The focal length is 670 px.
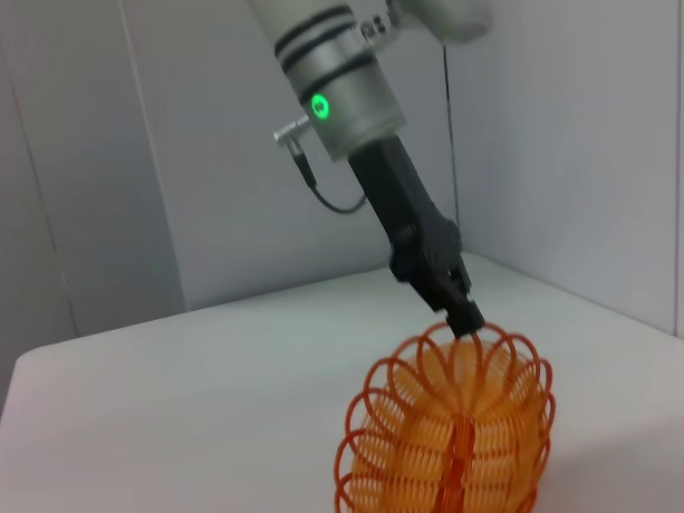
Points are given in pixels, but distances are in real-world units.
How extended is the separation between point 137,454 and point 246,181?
0.424 meters

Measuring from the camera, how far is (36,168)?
978 millimetres

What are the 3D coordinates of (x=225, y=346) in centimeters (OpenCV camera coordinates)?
(-12.7, 9.8, 74.0)

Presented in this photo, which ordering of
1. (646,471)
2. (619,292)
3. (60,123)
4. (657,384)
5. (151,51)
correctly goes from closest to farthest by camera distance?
(646,471) < (657,384) < (619,292) < (151,51) < (60,123)

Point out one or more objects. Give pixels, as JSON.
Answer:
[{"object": "basket", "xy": [452, 445]}]

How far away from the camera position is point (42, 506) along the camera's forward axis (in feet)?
1.608

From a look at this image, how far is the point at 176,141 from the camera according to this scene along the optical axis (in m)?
0.842

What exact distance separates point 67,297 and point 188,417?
0.529m

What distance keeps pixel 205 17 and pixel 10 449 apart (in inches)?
20.57

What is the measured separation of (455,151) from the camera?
925 millimetres

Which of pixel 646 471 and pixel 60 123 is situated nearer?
pixel 646 471

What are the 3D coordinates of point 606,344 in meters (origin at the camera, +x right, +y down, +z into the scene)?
(0.246, 0.082, 0.628)

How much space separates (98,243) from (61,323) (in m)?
0.137

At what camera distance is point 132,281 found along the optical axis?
1.047 meters

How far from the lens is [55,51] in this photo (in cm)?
94.8

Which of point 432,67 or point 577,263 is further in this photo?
point 432,67

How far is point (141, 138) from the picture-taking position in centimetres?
100.6

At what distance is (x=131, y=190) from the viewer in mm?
1018
